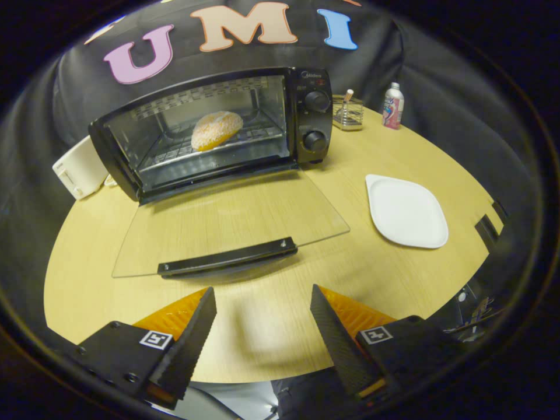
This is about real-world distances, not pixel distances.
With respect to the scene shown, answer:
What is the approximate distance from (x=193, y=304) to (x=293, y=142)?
27.3cm

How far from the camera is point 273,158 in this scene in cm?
30.2

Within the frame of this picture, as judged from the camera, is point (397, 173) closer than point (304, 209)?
No

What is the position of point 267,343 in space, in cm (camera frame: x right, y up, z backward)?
(-0.8, -13.6, -13.1)

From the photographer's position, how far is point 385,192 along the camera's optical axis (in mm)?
276

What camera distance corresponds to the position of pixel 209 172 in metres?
0.28

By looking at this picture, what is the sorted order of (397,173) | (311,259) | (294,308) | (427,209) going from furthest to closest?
(397,173), (427,209), (311,259), (294,308)

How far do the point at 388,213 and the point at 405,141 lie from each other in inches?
15.29

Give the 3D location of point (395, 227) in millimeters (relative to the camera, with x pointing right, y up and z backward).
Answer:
(154, -24, -221)

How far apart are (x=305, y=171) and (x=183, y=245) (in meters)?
0.25

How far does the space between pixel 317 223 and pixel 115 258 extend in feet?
1.00

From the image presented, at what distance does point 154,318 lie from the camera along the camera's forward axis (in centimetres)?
7.6

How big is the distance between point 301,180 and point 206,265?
0.733 ft

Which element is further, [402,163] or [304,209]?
[402,163]

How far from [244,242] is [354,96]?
86.0cm

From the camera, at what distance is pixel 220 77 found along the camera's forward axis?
16.8 centimetres

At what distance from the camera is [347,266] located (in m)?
0.19

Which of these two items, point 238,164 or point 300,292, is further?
point 238,164

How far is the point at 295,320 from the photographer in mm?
148

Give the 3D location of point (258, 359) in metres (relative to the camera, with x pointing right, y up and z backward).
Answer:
(-0.015, -0.151, -0.117)

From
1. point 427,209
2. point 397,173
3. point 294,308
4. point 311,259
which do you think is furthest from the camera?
point 397,173

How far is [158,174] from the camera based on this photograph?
0.28 meters

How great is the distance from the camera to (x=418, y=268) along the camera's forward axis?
173mm
